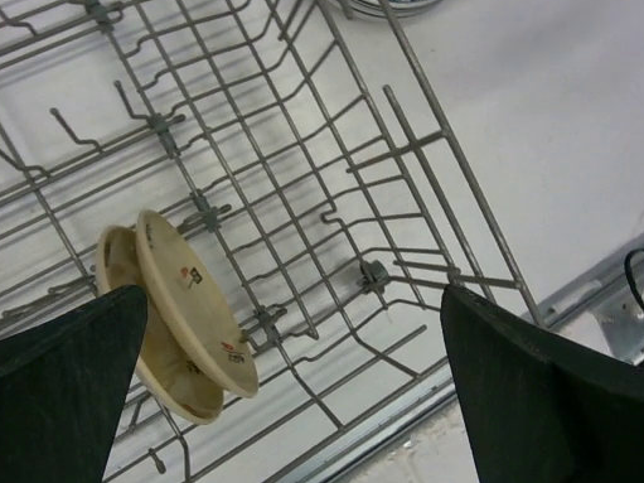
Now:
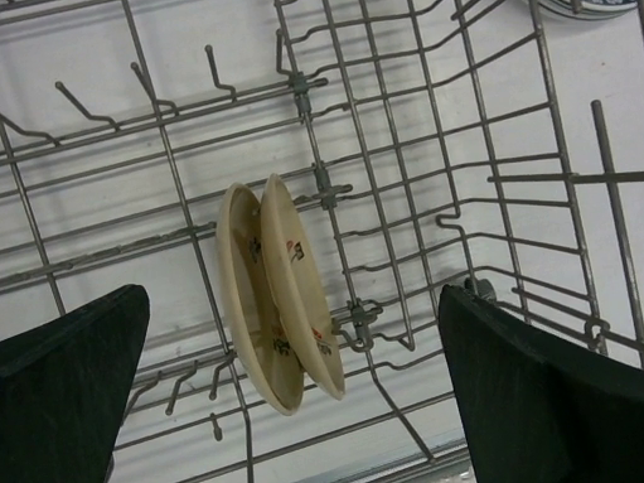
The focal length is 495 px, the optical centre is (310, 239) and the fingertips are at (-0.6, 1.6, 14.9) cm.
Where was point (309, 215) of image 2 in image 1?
[200, 241]
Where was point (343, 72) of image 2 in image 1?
[192, 106]
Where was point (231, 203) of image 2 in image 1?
[106, 245]
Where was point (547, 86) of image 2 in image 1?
[357, 81]
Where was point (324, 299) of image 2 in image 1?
[232, 314]
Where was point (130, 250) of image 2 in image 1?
[32, 312]
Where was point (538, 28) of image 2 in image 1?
[336, 35]
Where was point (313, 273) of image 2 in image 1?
[215, 293]
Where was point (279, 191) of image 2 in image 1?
[151, 224]
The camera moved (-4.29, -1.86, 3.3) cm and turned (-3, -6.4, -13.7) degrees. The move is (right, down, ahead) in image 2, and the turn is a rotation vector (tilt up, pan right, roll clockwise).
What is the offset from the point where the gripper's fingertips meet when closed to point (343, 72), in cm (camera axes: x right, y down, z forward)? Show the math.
Match in image 1: (192, 106)
Lens distortion: small
Without the rotation = (192, 106) rotated by (3, 6.4, 13.7) degrees = (285, 63)
Parallax in x = 285 - 343 = -58 px
Pixels from centre = 285 - 310 = -25 px
Depth = (focal length * move right - pixels from centre * move ahead) / parallax = (495 * (-4.29) - (-25) * 3.3) / (-58) = (-2123.55 - (-82.5)) / (-58) = -2041.05 / (-58) = 35.2 cm
Right of the camera = (x - centre x) * depth / focal length = (343 - 310) * 35.2 / 495 = 2.3 cm
Down from the camera = (y - centre y) * depth / focal length = (72 - 239) * 35.2 / 495 = -11.9 cm
From the fingertips = (right, down, depth) - fingertips = (2.3, -11.9, 35.2) - (-0.6, 1.6, 14.9) = (2.9, -13.5, 20.3) cm
Between the fingers? no
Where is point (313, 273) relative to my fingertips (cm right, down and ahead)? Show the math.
Match in image 1: (215, 293)
Lens distortion: small
Without the rotation = (215, 293) rotated by (3, 6.4, 13.7) degrees = (264, 249)
Parallax in x = 264 - 313 = -49 px
Pixels from centre = 264 - 310 = -46 px
Depth = (focal length * move right - pixels from centre * move ahead) / parallax = (495 * (-4.29) - (-46) * 3.3) / (-49) = (-2123.55 - (-151.8)) / (-49) = -1971.75 / (-49) = 40.2 cm
Right of the camera = (x - centre x) * depth / focal length = (313 - 310) * 40.2 / 495 = 0.2 cm
Down from the camera = (y - centre y) * depth / focal length = (273 - 239) * 40.2 / 495 = 2.8 cm
From the fingertips = (right, down, depth) - fingertips = (0.2, 2.8, 40.2) - (-0.6, 1.6, 14.9) = (0.8, 1.2, 25.3) cm
Between the fingers? no
